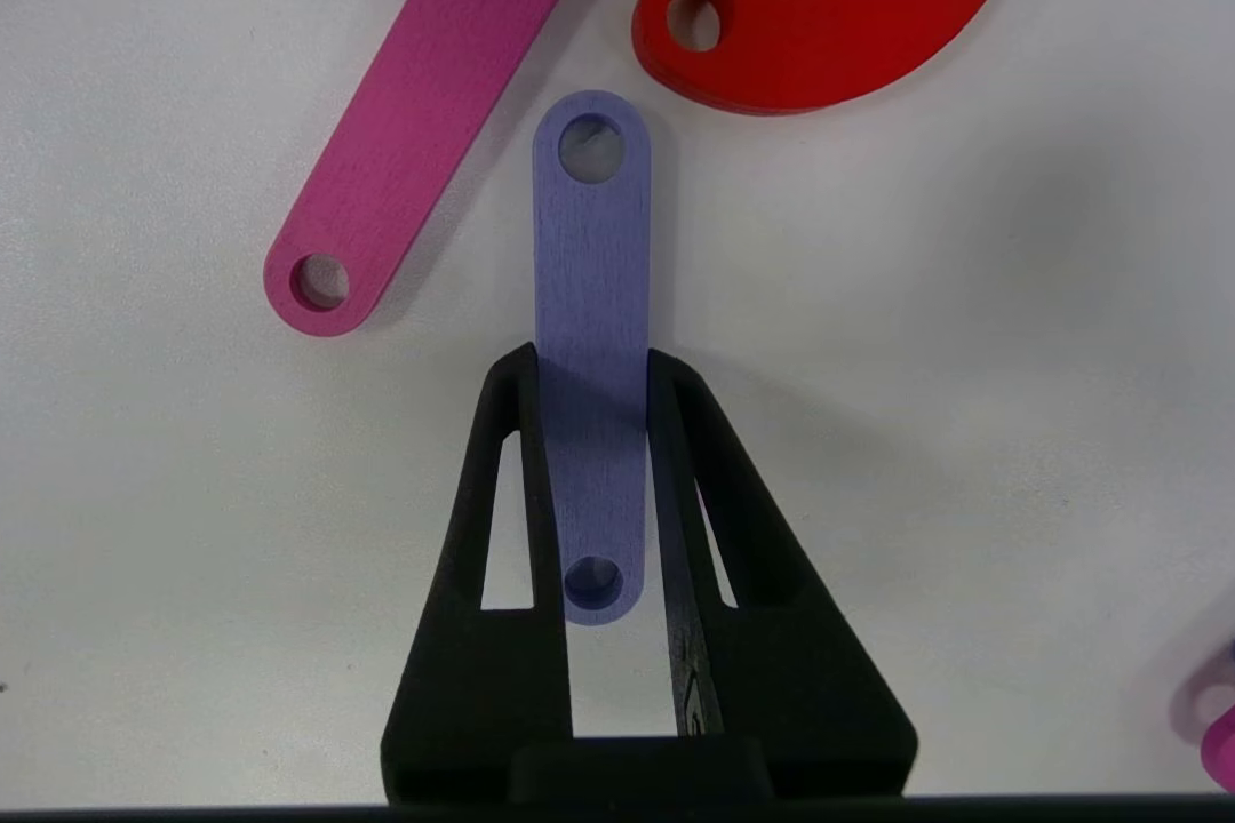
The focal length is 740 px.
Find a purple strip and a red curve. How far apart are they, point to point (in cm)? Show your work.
Purple strip: at (591, 228), depth ≈ 9.9 cm
Red curve: at (799, 52), depth ≈ 9.3 cm
Difference in the image plane ≈ 3.3 cm
Depth difference = 9.9 − 9.3 = 0.6 cm
Distance = √(difference in the image plane² + depth difference²) = √(3.3² + 0.6²) = 3.4 cm
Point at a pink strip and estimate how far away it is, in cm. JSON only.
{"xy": [399, 161], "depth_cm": 9.4}
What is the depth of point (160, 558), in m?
0.117
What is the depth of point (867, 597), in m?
0.117
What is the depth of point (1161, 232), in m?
0.100
